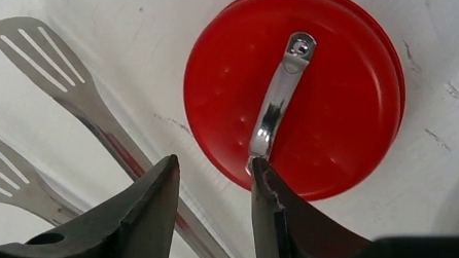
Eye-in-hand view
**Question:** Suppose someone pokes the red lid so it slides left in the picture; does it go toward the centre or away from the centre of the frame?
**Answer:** toward the centre

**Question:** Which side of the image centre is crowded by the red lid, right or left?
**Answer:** right

